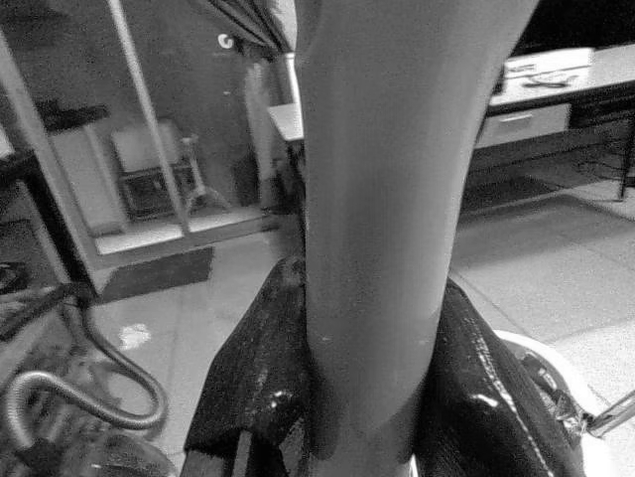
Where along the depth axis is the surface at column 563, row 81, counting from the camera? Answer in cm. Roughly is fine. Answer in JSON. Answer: {"estimate_cm": 96}
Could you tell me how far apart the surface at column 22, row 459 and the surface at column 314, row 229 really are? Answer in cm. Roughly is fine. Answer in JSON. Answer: {"estimate_cm": 85}
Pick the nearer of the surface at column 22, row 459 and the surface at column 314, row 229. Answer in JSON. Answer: {"estimate": "surface at column 314, row 229"}
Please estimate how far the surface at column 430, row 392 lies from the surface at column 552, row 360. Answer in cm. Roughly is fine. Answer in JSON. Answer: {"estimate_cm": 56}
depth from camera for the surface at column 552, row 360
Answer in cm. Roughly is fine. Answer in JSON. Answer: {"estimate_cm": 52}
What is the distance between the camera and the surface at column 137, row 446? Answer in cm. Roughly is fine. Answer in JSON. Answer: {"estimate_cm": 78}
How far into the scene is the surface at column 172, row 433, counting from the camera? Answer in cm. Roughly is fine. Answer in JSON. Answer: {"estimate_cm": 101}
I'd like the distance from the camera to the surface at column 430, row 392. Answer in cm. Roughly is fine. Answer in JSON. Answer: {"estimate_cm": 6}
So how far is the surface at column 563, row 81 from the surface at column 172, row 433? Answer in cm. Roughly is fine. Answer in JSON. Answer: {"estimate_cm": 131}
